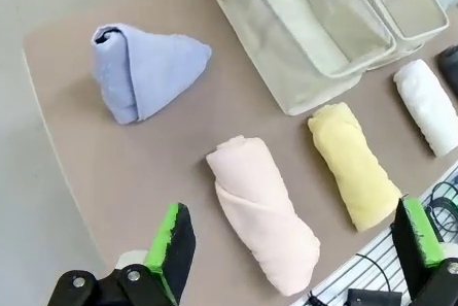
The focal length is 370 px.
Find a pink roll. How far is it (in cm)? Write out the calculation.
Pixel: (262, 211)
Endpoints: (225, 142), (305, 288)
Size in the image = sqrt((305 - 225)^2 + (288 - 142)^2) = 166 px
Actual size ≈ 25.3 cm
Depth = focal length * actual size / size in the image = 370 * 25.3 / 166 = 56.4 cm
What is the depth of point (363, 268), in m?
0.785
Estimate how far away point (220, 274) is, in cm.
51.3
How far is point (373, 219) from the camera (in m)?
0.608
